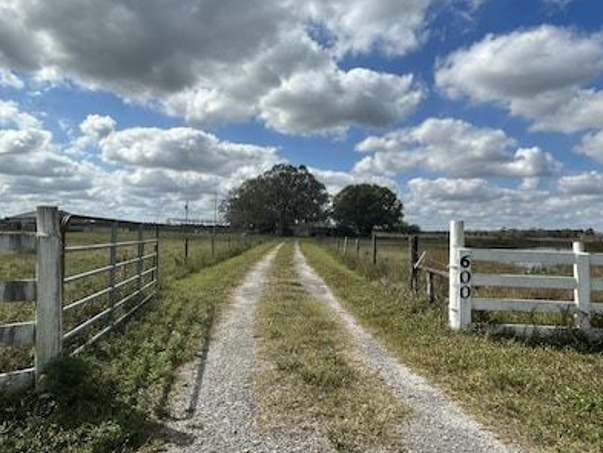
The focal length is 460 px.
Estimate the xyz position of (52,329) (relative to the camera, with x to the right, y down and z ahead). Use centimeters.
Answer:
(-225, 94, 416)

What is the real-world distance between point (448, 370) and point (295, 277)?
9.71m

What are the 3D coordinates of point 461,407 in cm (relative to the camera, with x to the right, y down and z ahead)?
(144, 164, 426)

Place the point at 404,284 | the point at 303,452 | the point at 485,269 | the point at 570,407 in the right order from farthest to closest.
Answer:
the point at 485,269 > the point at 404,284 > the point at 570,407 > the point at 303,452

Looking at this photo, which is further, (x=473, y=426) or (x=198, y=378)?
(x=198, y=378)

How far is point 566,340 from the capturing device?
631 cm

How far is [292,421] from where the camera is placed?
3862mm

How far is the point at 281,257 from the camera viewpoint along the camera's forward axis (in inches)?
967

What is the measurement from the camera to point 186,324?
7258 millimetres

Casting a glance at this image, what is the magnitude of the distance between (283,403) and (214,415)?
639mm

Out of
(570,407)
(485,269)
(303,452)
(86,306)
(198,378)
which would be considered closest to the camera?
(303,452)

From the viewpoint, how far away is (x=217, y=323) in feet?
25.1

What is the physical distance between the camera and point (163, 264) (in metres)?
16.6

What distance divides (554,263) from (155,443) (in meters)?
5.68

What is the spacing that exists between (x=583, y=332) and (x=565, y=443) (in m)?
3.33

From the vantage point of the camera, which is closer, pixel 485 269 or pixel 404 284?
pixel 404 284

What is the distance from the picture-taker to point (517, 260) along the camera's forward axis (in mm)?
6587

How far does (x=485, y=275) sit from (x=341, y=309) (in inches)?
126

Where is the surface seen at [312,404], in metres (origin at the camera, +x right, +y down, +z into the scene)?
(0.09, 1.61, 4.22)

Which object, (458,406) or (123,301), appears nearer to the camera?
(458,406)

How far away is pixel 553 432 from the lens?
369 cm

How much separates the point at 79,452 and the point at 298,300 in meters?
7.04

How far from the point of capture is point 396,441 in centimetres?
353
